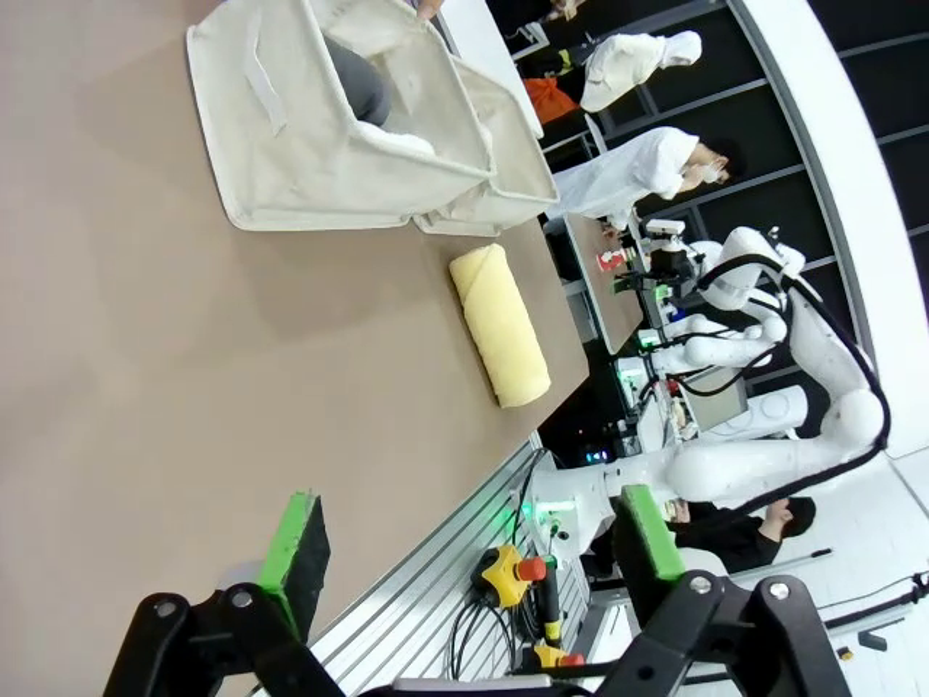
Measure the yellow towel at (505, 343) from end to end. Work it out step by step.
Real size ≈ 20.8 cm
Edges: (471, 252), (528, 402)
Apparent size = √((528 − 471)² + (402 − 252)²) = 160 px
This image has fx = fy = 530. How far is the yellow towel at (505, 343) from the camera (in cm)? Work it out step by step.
Distance = focal length × real size / apparent size = 530 × 20.8 / 160 = 68.9 cm
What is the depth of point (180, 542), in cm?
27.8
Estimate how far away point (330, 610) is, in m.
0.363
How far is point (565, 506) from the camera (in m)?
1.002
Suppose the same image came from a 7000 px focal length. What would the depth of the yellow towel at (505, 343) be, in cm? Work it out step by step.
Distance = focal length × real size / apparent size = 7000 × 20.8 / 160 = 910.0 cm
